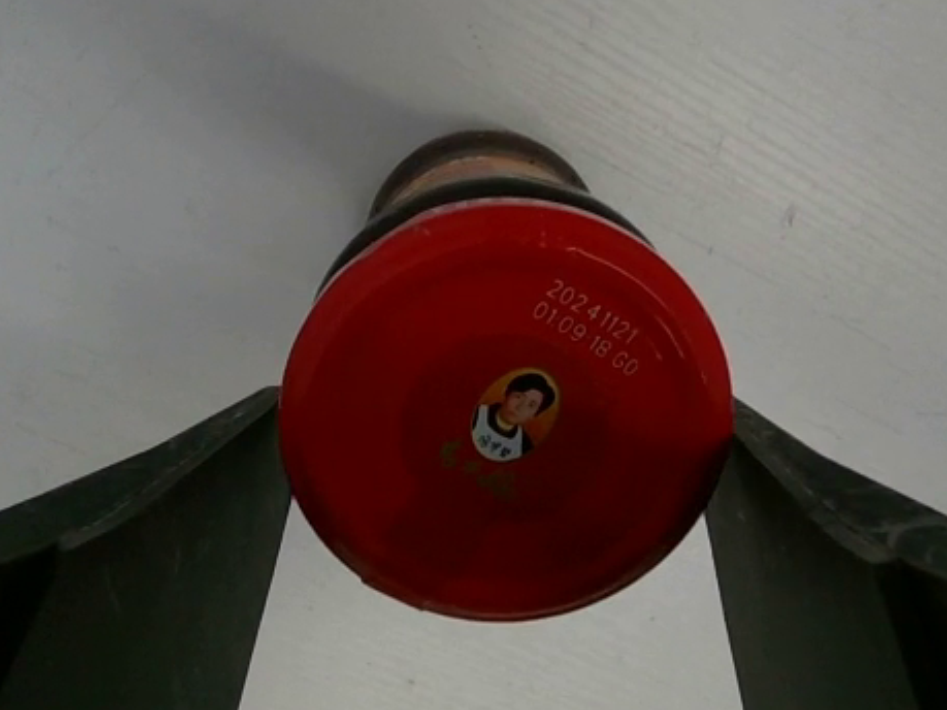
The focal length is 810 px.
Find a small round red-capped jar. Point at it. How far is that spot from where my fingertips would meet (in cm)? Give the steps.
Where the fingertips would meet: at (493, 408), depth ≈ 14.9 cm
Small round red-capped jar: at (508, 382), depth ≈ 11.6 cm
Ahead = object depth − fingertip depth = 11.6 − 14.9 = -3.3 cm
Right of the fingertips ≈ 0.3 cm
Down from the fingertips ≈ -0.7 cm
Distance = √(ahead² + right² + down²) = √((-3.3)² + 0.3² + (-0.7)²) = 3.4 cm
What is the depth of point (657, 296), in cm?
11.3
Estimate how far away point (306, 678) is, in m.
0.286
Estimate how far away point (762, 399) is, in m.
0.266
